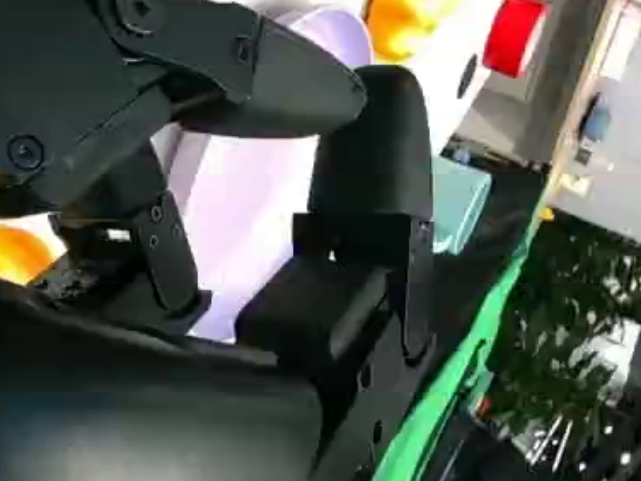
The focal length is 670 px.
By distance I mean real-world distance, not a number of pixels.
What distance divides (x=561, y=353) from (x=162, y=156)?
14.605 ft

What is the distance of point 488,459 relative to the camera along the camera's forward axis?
3444 mm

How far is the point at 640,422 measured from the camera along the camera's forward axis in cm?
516.5

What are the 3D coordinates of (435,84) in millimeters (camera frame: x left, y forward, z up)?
(-116, 671, 158)

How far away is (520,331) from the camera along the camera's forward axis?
436.9 cm

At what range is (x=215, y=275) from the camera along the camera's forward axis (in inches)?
14.91

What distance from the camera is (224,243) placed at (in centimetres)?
37.9

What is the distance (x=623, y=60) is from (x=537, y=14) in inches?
62.17

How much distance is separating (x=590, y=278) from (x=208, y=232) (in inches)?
163.36

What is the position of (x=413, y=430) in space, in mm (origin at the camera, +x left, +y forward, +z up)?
(-142, 1021, -291)

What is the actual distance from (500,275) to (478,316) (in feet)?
0.316

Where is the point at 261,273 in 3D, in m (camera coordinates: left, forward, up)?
(0.037, 0.424, -0.021)

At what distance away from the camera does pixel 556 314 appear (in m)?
4.247

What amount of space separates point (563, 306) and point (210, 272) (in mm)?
4185

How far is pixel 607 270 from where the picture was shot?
407.1 centimetres

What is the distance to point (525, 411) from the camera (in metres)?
4.504

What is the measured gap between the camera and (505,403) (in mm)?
4550
